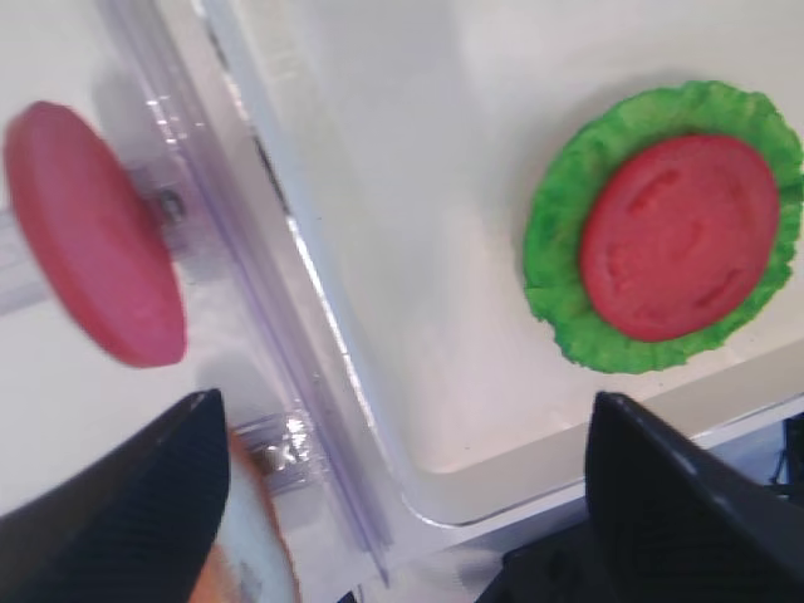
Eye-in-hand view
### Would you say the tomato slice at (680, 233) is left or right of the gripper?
Going by the photo, right.

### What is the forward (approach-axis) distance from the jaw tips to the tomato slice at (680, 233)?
Around 12.3 cm to go.

